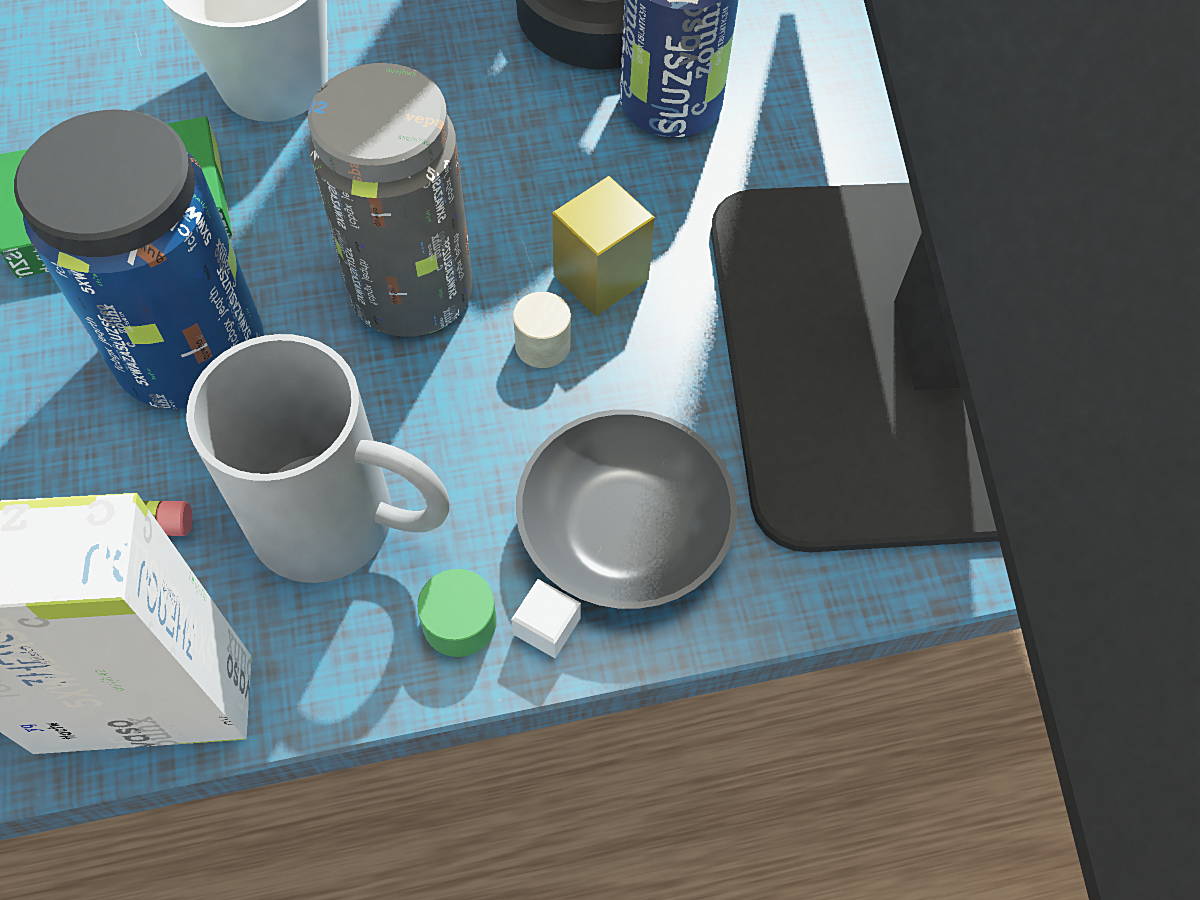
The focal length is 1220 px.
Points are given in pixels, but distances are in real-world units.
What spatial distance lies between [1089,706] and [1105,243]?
0.512ft

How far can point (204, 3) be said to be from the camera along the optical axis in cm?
69.3

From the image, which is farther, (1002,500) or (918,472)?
(918,472)

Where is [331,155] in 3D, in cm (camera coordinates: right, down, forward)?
(-11.6, -12.7, 52.5)

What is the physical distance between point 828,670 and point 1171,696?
0.836 meters

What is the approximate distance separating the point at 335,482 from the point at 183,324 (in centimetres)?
12.0

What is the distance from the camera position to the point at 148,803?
21.27 inches

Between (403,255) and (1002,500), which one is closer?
(1002,500)

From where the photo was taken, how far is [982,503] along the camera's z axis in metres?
0.589

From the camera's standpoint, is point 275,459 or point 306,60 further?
point 306,60

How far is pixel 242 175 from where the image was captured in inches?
27.18

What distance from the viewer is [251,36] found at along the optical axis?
0.640m

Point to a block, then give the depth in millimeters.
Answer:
(546, 618), 543 millimeters

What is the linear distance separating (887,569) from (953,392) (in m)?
0.103

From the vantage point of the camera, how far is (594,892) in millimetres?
1080

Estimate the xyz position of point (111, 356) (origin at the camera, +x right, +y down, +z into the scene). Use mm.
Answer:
(-232, -44, 577)

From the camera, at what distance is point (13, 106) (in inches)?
28.02

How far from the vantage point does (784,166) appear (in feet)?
2.302
